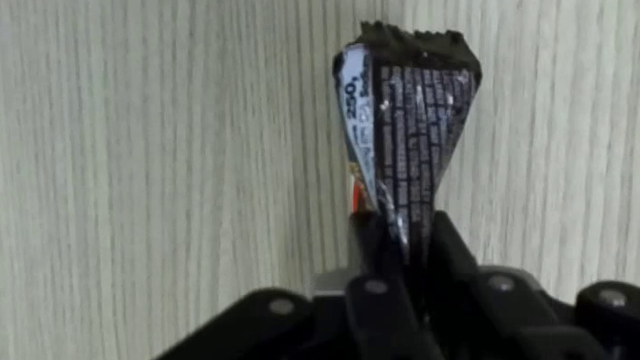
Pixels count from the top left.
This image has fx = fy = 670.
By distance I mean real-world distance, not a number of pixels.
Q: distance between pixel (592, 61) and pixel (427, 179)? 0.095 metres
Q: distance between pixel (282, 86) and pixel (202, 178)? 0.042 metres
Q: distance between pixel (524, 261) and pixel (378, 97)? 0.110 metres
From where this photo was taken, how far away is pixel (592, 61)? 0.217 metres
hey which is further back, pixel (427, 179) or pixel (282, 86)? pixel (282, 86)
